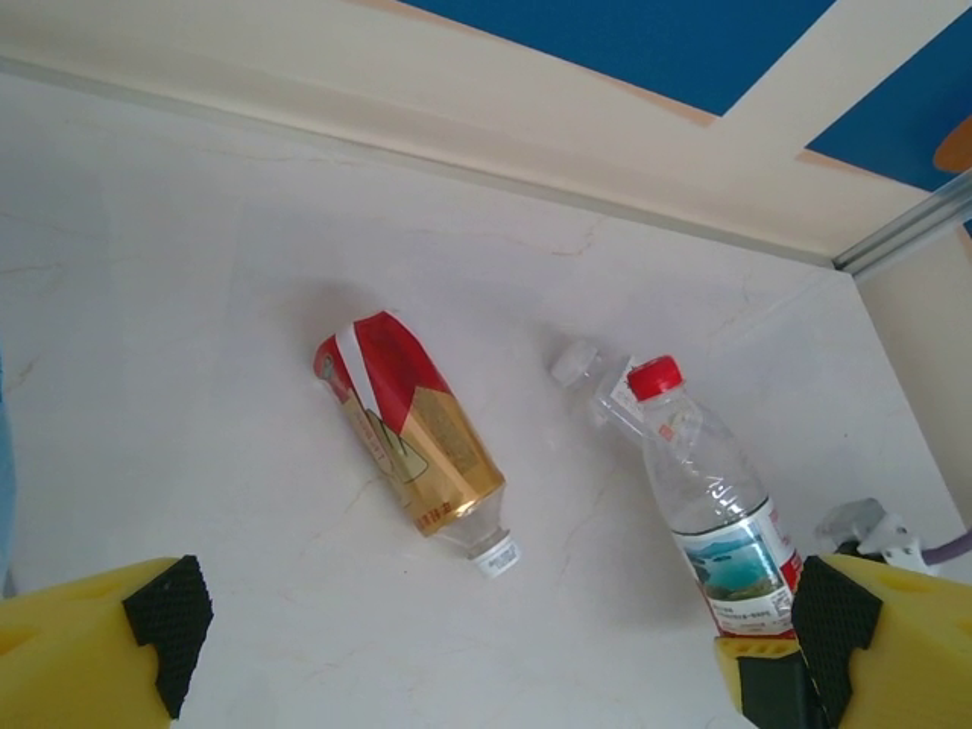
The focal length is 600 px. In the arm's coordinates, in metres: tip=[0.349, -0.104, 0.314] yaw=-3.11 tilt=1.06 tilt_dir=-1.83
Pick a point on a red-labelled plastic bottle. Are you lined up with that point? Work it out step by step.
Red-labelled plastic bottle: pixel (717, 508)
Where the gripper would land, going straight down: (254, 681)
Error right in the picture ~ 0.232 m
Error up in the picture ~ 0.089 m
Picture right, in the arm's axes = (cos(yaw), sin(yaw)) = (cos(-3.11), sin(-3.11)) = (-1.000, -0.032)
Picture up, in the arm's axes = (-sin(yaw), cos(yaw)) = (0.032, -1.000)
Move = error right * picture right + error up * picture up = 0.232 * (-1.000, -0.032) + 0.089 * (0.032, -1.000) = (-0.229, -0.096) m
Goal = tip + move = (0.349, -0.104) + (-0.229, -0.096) = (0.120, -0.200) m
Length of the move = sqrt((-0.229)**2 + (-0.096)**2) = 0.248 m
Lined up (within 0.02 m)? 0.248 >= 0.02, so no
